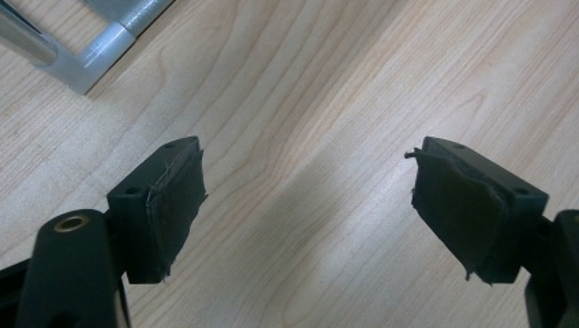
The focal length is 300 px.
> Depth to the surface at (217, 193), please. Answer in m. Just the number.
0.137
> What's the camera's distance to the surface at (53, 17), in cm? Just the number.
13.7
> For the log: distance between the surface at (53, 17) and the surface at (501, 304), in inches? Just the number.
10.0
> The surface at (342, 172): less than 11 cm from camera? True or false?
False.
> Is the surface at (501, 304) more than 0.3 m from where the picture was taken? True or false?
False.
